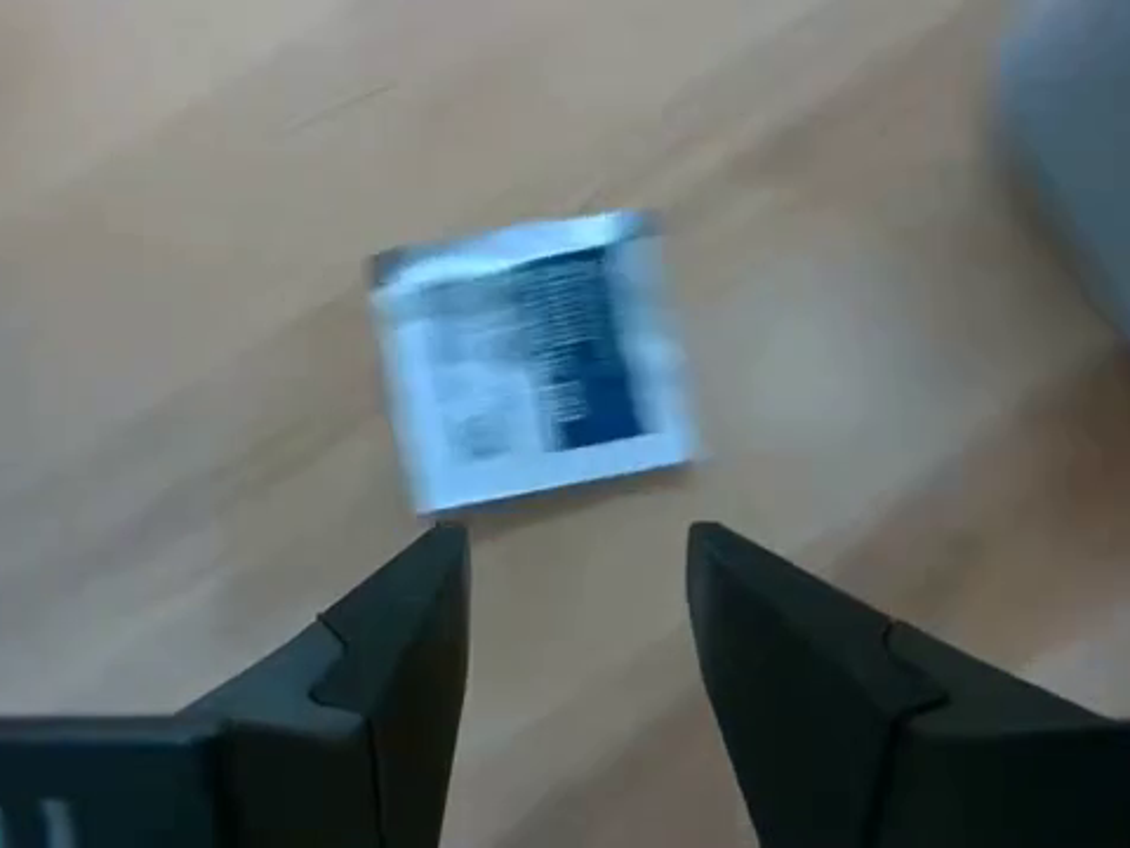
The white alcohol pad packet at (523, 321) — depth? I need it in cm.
14.5 cm
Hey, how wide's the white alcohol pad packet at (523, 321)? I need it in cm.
5.6 cm
